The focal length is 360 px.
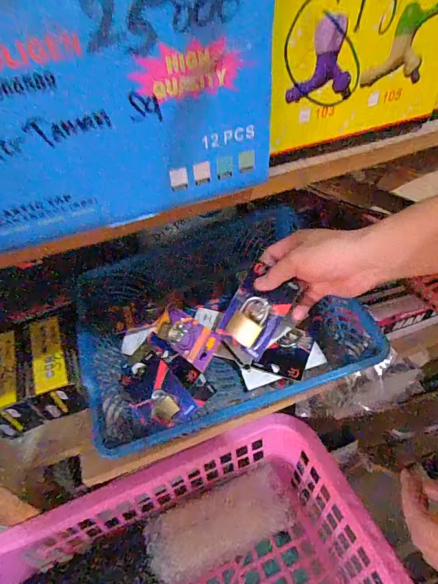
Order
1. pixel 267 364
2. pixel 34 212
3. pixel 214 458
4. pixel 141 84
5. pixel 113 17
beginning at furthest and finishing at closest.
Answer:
pixel 214 458, pixel 267 364, pixel 34 212, pixel 141 84, pixel 113 17

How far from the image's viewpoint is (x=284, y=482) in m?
0.488

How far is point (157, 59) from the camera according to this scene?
0.174 metres

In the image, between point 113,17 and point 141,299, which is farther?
point 141,299

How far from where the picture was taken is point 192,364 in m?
0.408

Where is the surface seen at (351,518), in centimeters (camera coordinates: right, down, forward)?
(14.2, 24.3, 38.6)

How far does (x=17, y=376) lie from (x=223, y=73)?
1.245 ft

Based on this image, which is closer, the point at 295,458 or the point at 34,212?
the point at 34,212

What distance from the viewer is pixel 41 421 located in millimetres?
417

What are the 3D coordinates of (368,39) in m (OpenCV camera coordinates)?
(0.093, -0.157, 0.224)

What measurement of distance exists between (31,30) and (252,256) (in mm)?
351

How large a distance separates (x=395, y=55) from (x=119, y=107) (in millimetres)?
188

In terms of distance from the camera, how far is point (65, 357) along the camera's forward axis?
1.379ft

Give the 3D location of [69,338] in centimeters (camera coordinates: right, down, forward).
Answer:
(-18.1, 5.7, 43.5)

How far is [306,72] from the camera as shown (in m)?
0.224

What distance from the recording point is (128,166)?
20.4 centimetres

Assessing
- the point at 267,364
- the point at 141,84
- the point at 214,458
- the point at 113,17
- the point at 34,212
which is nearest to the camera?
the point at 113,17

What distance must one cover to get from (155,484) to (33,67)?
429 mm

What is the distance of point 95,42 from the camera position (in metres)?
0.160

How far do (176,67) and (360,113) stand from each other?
0.150m

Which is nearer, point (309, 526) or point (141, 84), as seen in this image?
point (141, 84)

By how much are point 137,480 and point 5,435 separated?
0.158 m

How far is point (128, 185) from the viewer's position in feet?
0.691
